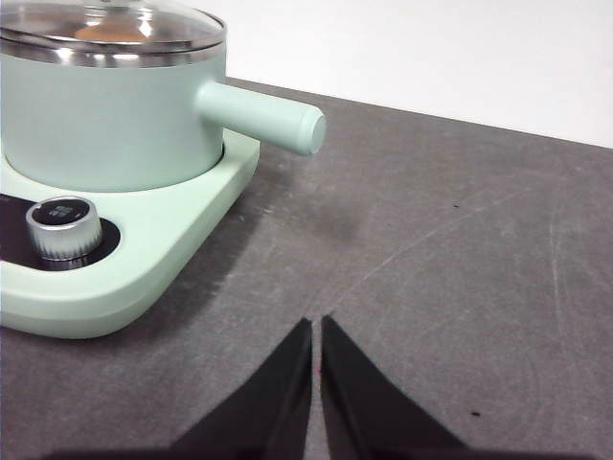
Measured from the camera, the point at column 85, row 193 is twenty-eight centimetres away.
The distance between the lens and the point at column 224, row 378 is twenty-four centimetres.
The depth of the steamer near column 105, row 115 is twenty-five centimetres.
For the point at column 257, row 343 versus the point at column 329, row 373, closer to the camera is the point at column 329, row 373.
